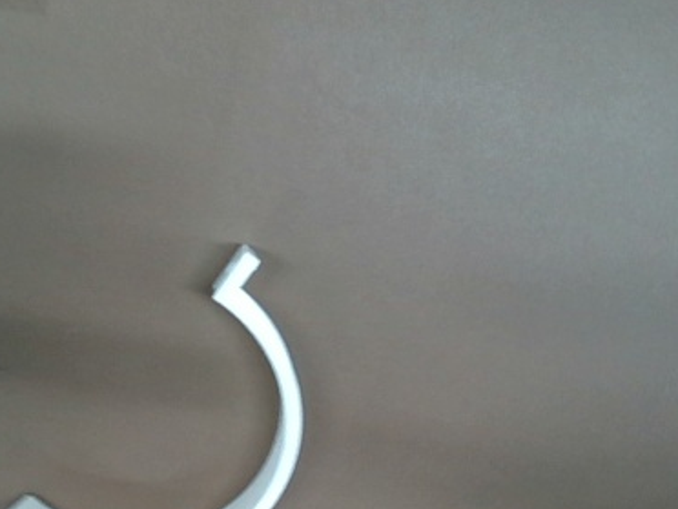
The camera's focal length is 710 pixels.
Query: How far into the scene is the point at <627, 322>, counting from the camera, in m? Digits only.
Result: 0.37
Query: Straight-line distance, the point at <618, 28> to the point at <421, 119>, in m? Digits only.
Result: 0.09
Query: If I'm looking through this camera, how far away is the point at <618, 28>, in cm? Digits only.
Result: 34
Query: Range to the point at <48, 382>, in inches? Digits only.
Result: 13
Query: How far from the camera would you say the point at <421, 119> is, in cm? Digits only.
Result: 33
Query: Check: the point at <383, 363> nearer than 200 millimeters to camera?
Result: no
